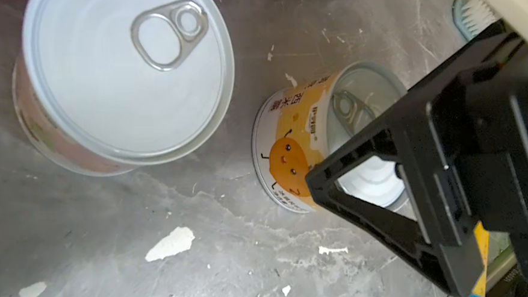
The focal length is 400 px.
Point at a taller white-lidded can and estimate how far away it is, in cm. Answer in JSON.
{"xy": [123, 86], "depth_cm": 14.2}
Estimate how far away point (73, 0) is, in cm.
13.5
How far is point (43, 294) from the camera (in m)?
0.172
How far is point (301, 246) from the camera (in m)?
0.252
